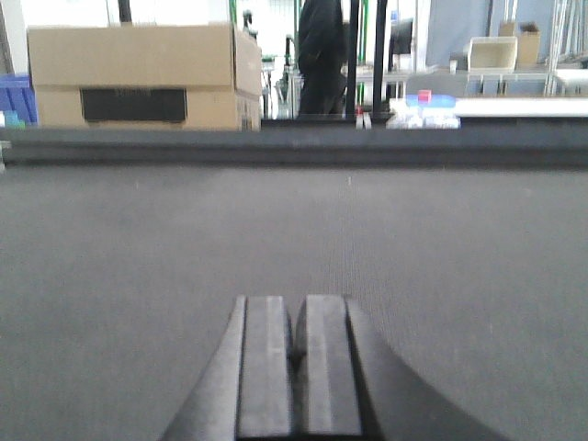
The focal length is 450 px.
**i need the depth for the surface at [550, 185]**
80cm

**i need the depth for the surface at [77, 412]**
32cm

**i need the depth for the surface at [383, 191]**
79cm

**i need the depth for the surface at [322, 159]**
96cm

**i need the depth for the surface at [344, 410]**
8cm

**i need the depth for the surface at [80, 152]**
103cm

